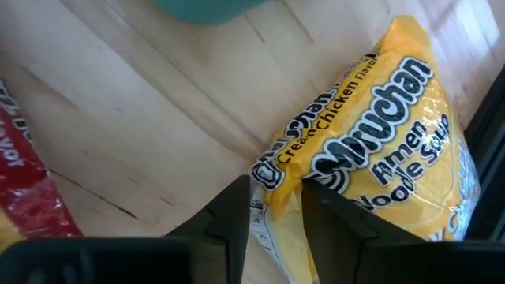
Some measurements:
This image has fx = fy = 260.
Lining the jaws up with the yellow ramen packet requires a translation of 1.2 inches to the right and 1.0 inches up.
